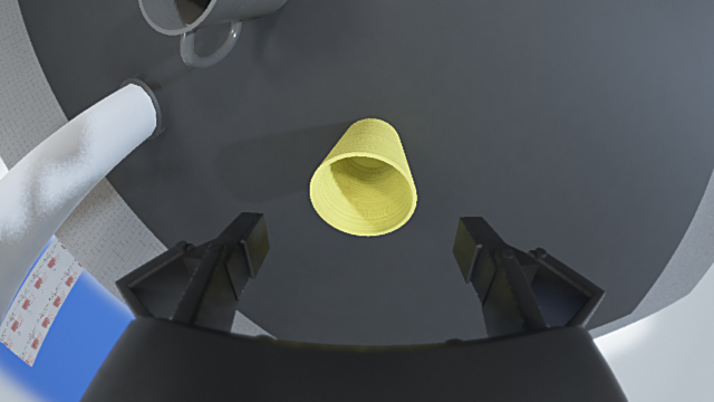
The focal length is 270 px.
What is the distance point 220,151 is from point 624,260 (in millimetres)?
730

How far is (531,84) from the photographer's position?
0.675 ft

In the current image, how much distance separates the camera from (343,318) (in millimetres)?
558

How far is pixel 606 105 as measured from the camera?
0.637 ft

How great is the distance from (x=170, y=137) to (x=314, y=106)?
0.215m

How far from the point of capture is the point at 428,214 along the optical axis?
0.330 meters

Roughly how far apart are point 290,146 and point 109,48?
304 mm

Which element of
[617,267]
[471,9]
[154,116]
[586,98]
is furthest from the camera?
[617,267]

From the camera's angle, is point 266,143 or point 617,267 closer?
point 266,143

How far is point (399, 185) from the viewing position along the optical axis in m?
0.245

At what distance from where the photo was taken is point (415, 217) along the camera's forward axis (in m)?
0.335

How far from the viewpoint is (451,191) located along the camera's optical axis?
30.2cm

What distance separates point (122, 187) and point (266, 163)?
13.83 inches

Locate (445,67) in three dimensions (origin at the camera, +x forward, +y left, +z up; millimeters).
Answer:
(214, -80, 120)

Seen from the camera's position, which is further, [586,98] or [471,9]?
[586,98]

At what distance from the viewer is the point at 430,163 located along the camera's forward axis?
282 millimetres

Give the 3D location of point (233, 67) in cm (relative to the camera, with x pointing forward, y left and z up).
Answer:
(23.4, 12.6, 13.6)
